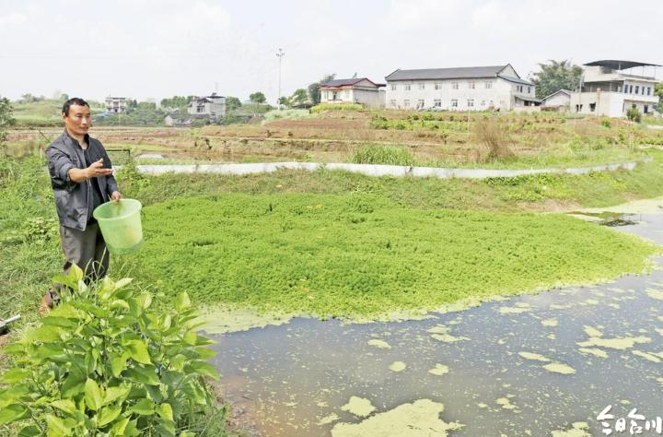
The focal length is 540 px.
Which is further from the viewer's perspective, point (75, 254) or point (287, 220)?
point (287, 220)

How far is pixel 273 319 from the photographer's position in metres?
5.16

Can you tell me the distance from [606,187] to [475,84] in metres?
27.8

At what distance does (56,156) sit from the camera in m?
3.60

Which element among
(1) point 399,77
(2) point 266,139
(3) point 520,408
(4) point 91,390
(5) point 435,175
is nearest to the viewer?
(4) point 91,390

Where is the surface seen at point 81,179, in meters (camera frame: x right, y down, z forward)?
(-1.62, -0.25, 3.48)

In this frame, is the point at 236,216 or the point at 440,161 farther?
the point at 440,161

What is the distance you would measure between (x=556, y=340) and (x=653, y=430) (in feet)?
4.65

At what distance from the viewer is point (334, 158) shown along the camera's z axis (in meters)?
15.0

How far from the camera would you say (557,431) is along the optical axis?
3.48 metres

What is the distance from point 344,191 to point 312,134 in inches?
703

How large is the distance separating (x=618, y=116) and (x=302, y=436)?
131 ft

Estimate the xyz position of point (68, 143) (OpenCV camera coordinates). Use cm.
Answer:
(-180, -51, 368)

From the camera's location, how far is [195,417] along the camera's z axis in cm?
274

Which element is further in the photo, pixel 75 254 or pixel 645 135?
pixel 645 135

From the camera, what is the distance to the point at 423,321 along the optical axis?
5.25 metres

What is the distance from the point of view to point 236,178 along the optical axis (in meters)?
11.0

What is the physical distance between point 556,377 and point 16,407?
147 inches

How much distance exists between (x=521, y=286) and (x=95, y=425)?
209 inches

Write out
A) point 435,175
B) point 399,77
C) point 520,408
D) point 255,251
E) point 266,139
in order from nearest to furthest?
point 520,408 < point 255,251 < point 435,175 < point 266,139 < point 399,77

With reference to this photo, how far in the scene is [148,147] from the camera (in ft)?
89.4

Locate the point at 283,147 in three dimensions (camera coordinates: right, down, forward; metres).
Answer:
(-2.27, -3.34, 25.22)

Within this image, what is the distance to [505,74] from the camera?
40.7 meters
